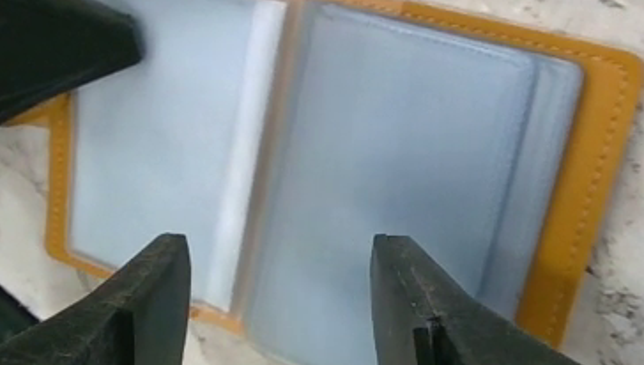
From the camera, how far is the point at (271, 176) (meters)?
0.20 m
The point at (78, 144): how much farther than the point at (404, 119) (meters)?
0.05 m
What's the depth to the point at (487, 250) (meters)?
0.18 m
